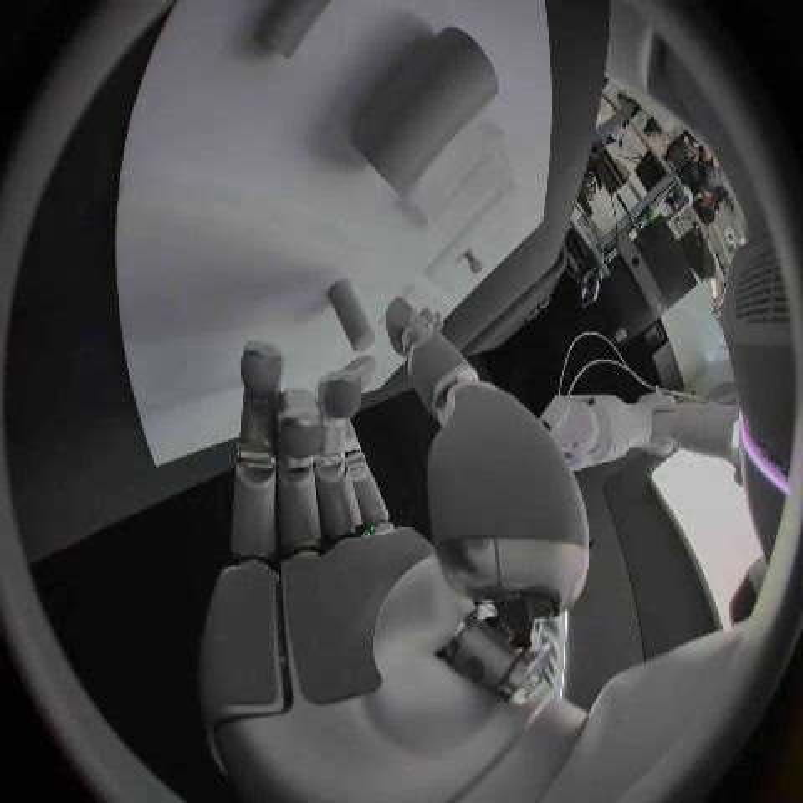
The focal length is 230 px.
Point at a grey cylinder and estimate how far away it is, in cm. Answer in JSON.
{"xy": [343, 300], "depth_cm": 13.5}
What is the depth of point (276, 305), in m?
0.115
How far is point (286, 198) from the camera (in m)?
0.075
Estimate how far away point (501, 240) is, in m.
0.238
